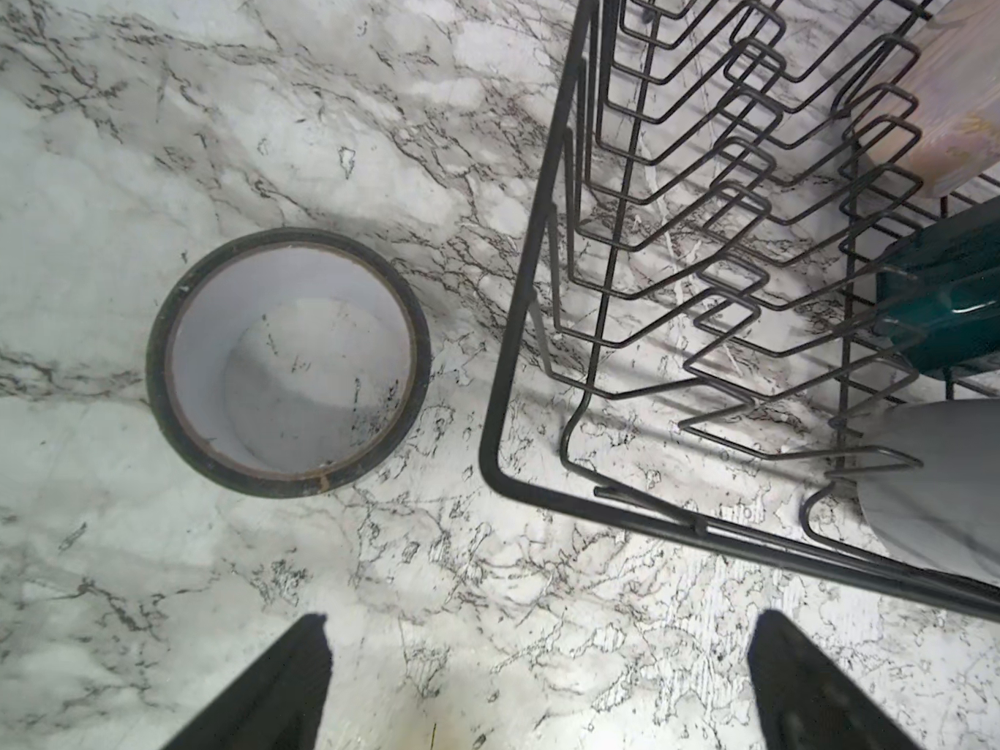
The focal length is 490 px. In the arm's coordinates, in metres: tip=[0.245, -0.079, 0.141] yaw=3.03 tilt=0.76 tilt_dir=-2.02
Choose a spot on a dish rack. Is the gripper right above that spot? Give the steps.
Dish rack: at (717, 214)
Going straight down, the gripper lands at: (442, 551)
Error right in the picture ≈ 0.154 m
Error up in the picture ≈ 0.172 m
Picture right, in the arm's axes = (cos(yaw), sin(yaw)) = (cos(3.03), sin(3.03)) = (-0.994, 0.111)
Picture up, in the arm's axes = (-sin(yaw), cos(yaw)) = (-0.111, -0.994)
Move = error right · picture right + error up · picture up = 0.154 · (-0.994, 0.111) + 0.172 · (-0.111, -0.994) = (-0.172, -0.154) m
Goal = tip + move = (0.245, -0.079) + (-0.172, -0.154) = (0.073, -0.233) m
Distance to move = √((-0.172)² + (-0.154)²) = 0.231 m
Lined up (within 0.02 m)? 0.231 ≥ 0.02, so no
